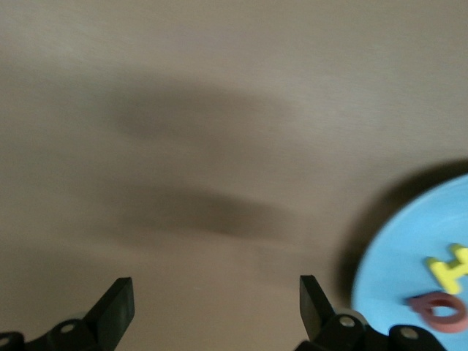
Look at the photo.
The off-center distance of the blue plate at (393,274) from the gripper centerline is fourteen centimetres right.
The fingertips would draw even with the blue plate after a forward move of five centimetres.
